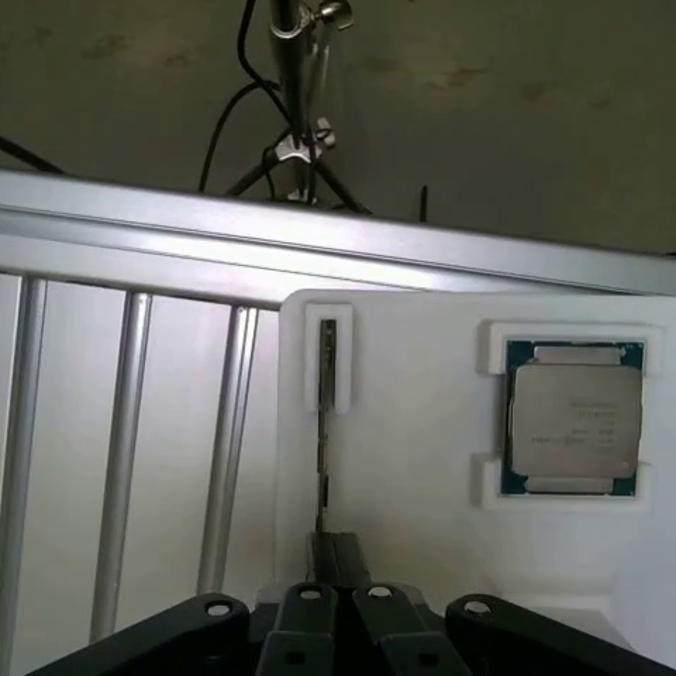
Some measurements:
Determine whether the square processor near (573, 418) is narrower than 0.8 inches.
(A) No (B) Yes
A
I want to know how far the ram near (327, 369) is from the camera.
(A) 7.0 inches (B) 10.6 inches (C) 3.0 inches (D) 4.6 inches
A
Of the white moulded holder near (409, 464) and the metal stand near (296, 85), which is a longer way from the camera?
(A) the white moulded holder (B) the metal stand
B
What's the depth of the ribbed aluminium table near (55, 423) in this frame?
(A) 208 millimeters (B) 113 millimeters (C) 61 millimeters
A
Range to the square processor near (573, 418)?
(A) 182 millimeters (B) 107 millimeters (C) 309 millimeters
A
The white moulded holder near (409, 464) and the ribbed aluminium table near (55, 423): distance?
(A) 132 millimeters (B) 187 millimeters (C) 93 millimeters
A
